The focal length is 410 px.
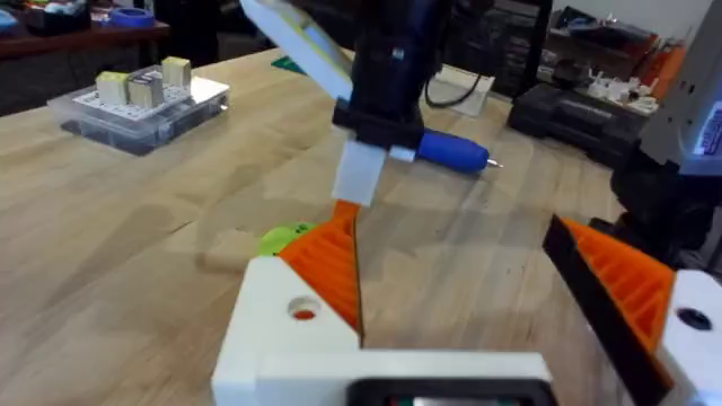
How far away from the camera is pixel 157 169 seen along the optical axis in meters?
0.476

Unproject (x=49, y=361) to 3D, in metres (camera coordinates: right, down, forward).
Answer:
(-0.207, 0.104, 0.275)

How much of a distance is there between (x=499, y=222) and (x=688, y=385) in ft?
1.421

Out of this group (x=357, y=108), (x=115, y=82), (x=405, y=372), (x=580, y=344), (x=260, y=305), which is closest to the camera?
(x=405, y=372)

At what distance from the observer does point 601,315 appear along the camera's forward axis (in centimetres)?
13.1

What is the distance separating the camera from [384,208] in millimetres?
496

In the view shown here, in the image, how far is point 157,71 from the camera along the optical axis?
562mm

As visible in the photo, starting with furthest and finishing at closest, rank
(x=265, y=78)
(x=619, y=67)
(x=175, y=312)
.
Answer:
(x=619, y=67)
(x=265, y=78)
(x=175, y=312)

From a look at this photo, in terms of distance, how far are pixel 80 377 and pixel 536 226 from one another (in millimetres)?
488

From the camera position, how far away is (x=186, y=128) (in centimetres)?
56.1

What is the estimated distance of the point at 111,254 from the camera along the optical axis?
0.360 m

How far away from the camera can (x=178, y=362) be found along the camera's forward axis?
291mm

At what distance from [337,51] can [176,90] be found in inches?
13.71

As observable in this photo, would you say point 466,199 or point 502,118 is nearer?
point 466,199

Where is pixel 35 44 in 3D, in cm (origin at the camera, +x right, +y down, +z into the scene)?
(-98.5, -49.7, 125.5)

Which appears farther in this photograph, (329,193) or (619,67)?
(619,67)

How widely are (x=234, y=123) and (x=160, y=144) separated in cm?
11.8

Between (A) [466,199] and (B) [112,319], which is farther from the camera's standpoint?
(A) [466,199]

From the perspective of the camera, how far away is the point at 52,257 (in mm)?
347

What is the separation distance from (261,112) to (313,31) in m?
0.381

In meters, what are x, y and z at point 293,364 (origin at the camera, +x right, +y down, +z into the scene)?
(-0.013, 0.032, 0.084)

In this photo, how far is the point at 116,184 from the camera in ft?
1.448

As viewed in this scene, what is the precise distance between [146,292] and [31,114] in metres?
0.365
